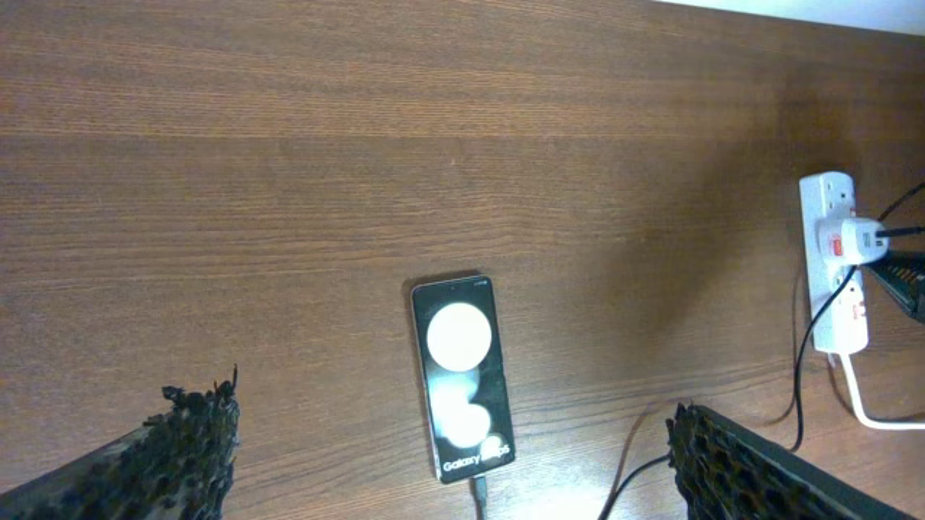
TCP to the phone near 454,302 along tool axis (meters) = 0.27
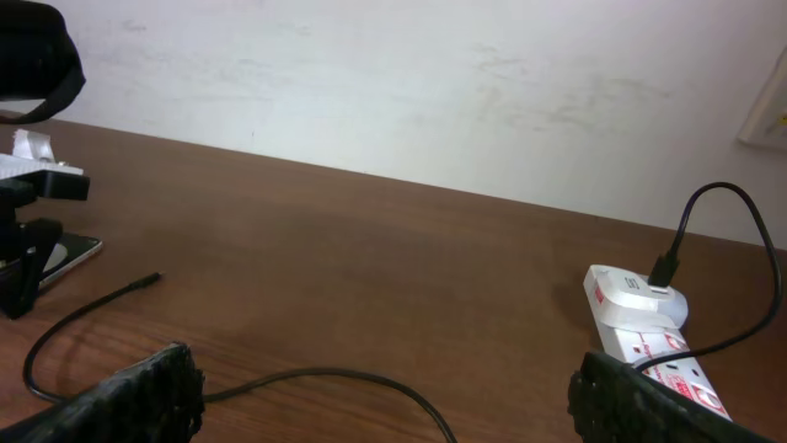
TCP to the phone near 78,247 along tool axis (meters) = 0.27
